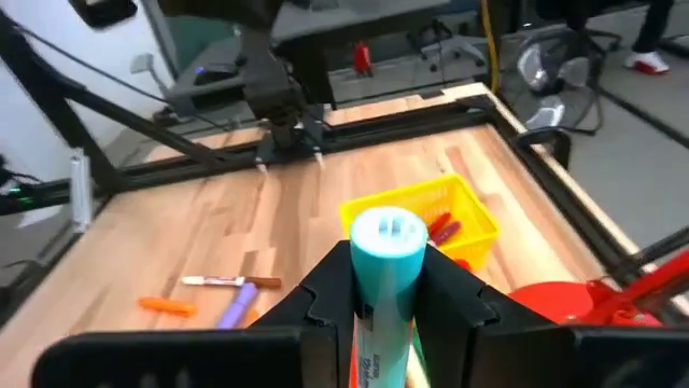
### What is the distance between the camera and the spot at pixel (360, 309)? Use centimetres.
9.2 cm

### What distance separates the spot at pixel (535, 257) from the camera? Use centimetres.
37.8 cm

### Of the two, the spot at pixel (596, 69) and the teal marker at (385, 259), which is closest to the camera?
the teal marker at (385, 259)

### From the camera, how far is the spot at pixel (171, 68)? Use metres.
2.353 m

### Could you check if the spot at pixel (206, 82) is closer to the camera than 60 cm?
no

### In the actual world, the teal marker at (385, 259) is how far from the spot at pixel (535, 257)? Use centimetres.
36.1 cm

